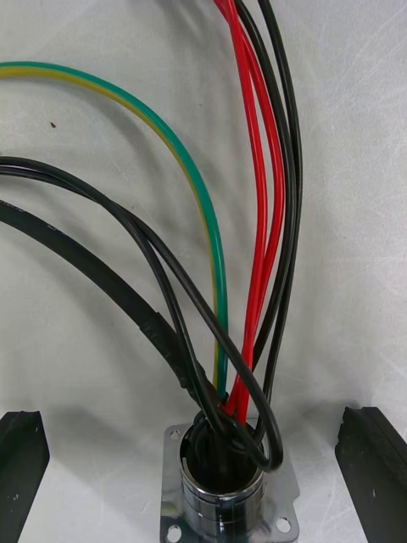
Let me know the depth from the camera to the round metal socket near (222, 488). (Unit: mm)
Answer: about 80 mm
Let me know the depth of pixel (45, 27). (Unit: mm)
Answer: about 82 mm
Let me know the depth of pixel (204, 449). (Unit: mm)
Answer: about 85 mm
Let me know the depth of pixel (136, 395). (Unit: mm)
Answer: about 97 mm
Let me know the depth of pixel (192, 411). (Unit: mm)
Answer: about 97 mm
